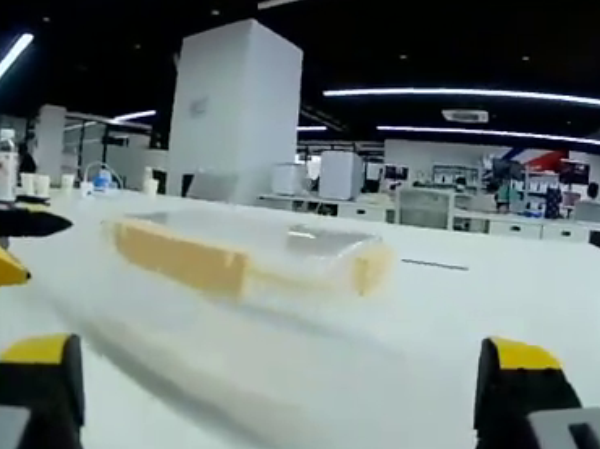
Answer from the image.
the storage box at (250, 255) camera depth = 0.169 m.
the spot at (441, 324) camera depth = 0.280 m.
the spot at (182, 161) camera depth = 3.622 m.
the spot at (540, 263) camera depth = 0.560 m.
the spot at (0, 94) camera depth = 4.072 m.
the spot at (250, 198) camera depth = 3.422 m.
